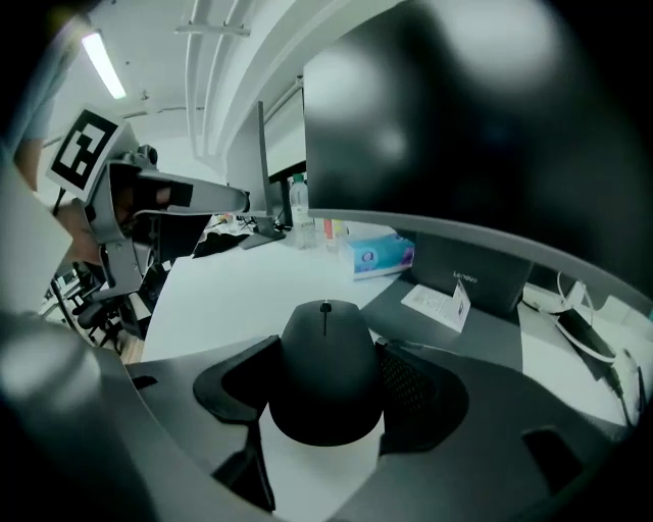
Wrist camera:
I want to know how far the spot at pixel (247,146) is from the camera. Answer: ~14.8 inches
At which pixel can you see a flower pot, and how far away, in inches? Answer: not in this picture
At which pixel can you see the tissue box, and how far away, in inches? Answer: (380,253), 10.3 inches
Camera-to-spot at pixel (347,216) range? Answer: ~8.6 inches
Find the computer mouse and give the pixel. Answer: (324,379)
